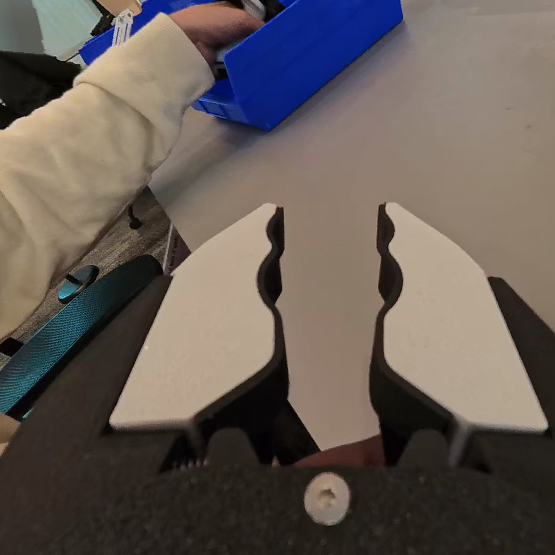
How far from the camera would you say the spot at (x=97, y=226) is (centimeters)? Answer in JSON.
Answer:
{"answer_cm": 46.8}
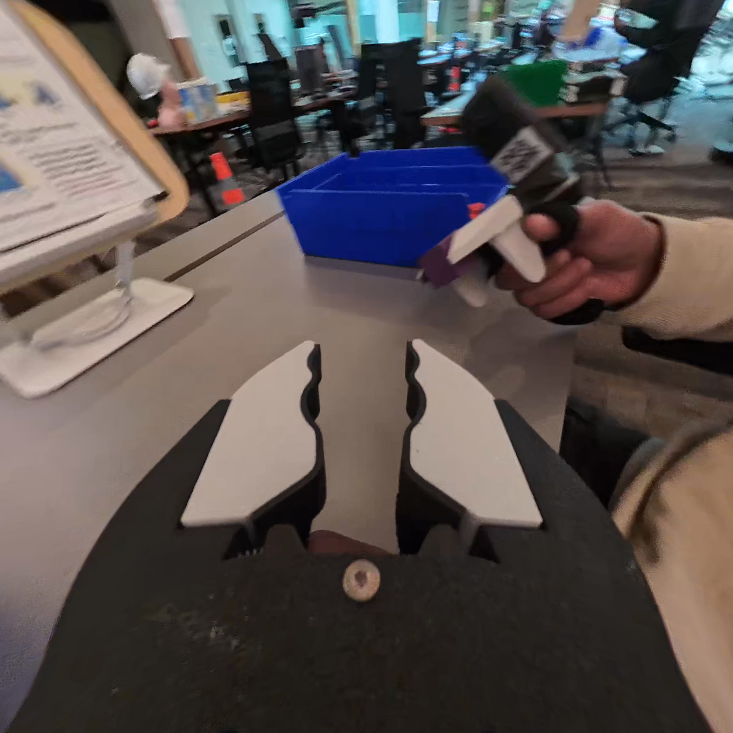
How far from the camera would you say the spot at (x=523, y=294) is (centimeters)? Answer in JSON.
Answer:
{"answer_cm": 25.4}
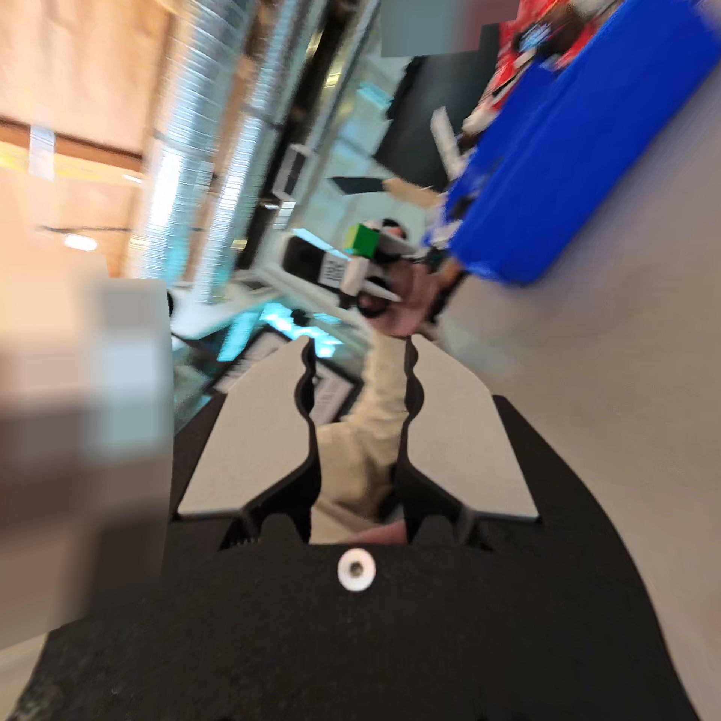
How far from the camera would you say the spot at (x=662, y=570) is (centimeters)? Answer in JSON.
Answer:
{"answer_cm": 11.8}
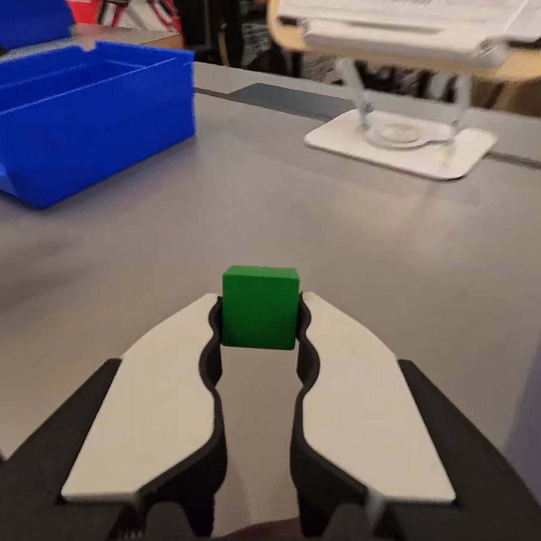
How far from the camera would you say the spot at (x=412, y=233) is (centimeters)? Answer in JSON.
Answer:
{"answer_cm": 36.5}
